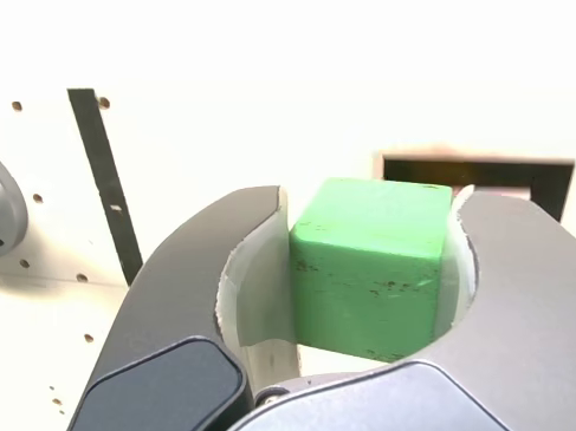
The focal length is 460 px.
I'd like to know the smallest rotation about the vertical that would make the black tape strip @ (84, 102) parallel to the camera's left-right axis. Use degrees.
85
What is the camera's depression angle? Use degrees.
59
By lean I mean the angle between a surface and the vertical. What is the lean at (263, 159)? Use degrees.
90
